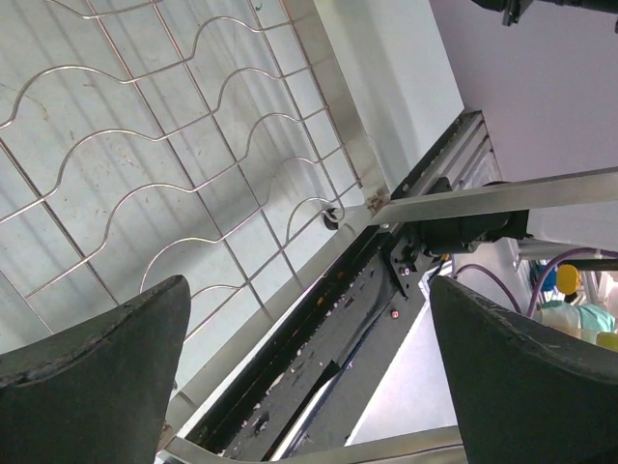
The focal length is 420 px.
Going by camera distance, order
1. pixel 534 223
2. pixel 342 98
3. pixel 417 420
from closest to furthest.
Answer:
pixel 342 98
pixel 534 223
pixel 417 420

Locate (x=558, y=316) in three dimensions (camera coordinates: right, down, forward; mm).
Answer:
(472, 160, 774)

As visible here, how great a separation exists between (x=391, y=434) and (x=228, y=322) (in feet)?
0.911

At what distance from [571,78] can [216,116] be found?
589 millimetres

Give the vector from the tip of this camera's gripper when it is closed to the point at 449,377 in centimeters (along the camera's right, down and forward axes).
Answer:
(4.4, 2.7, -2.2)

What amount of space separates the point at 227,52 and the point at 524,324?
1.120 ft

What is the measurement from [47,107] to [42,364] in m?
0.244

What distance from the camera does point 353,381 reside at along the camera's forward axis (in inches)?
17.66

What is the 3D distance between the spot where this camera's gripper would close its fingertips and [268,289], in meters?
0.236

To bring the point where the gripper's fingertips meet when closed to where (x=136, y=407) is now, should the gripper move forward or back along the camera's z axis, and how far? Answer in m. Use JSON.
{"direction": "back", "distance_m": 0.046}

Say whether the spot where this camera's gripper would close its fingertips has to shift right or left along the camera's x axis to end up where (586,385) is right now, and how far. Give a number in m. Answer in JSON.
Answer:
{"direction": "right", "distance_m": 0.043}

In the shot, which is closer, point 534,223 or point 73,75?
point 73,75

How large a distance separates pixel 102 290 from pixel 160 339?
184 millimetres

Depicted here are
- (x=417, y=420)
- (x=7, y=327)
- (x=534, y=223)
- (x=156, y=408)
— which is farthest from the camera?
(x=417, y=420)

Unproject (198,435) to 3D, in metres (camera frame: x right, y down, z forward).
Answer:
(-0.087, 0.160, 0.325)

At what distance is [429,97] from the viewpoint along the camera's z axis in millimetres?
616

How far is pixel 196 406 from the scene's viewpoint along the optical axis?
0.260m

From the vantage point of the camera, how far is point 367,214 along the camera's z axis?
1.318ft

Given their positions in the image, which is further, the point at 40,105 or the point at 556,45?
the point at 556,45

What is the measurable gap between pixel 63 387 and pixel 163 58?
30.1 centimetres

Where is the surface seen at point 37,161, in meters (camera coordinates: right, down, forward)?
(-0.167, -0.043, 0.255)

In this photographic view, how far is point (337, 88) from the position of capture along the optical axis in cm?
36.2

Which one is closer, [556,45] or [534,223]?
[534,223]

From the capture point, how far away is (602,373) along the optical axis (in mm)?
62

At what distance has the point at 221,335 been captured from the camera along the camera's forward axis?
342 mm

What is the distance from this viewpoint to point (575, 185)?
27.9 cm

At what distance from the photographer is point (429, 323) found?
0.570 meters
